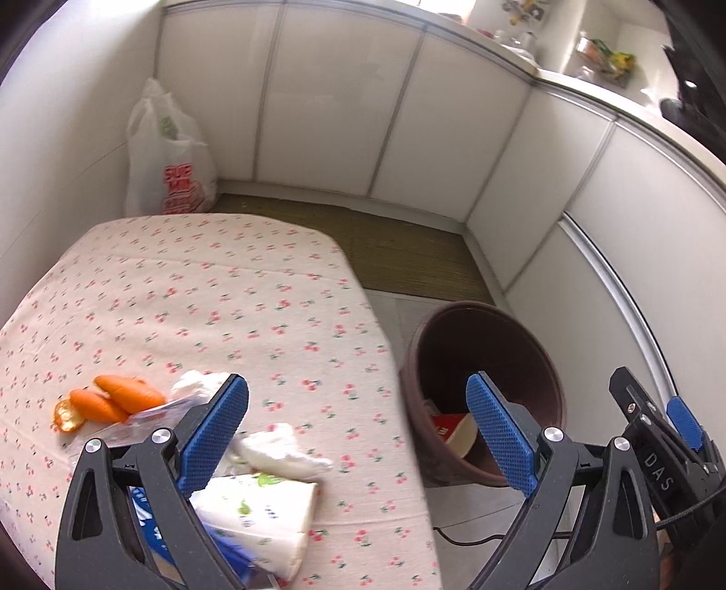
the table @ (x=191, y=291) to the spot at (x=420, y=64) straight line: 0.81 metres
